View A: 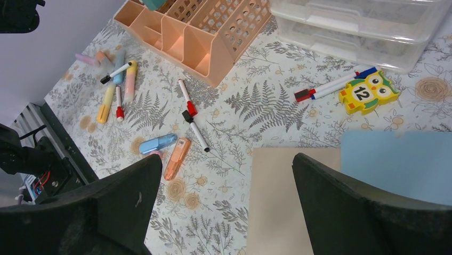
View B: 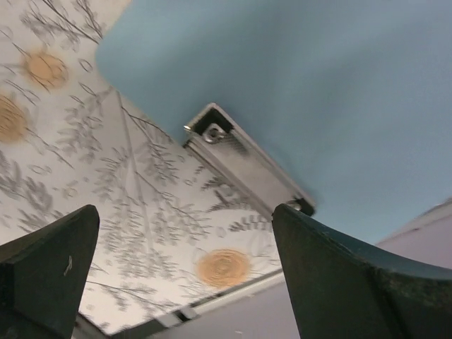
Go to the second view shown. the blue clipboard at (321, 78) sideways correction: 7.1 centimeters to the right
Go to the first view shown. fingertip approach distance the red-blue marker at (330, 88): 21.3 centimeters
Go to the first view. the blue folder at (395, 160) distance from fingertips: 27.9 centimeters
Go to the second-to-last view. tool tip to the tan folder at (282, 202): 22.0 centimeters
